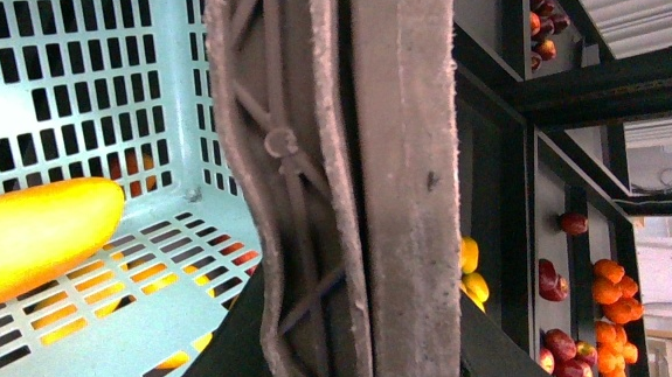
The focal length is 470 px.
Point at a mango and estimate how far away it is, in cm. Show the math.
Position in the image: (18, 242)
Edges: (4, 194), (35, 287)
Span in pixels = sqrt((35 - 4)^2 + (287 - 194)^2) = 98 px
True span: about 5.8 cm
Depth = focal length * true span / span in pixels = 470 * 5.8 / 98 = 27.8 cm
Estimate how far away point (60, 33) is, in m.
0.299
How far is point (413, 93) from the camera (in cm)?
6.8
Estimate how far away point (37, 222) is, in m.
0.267
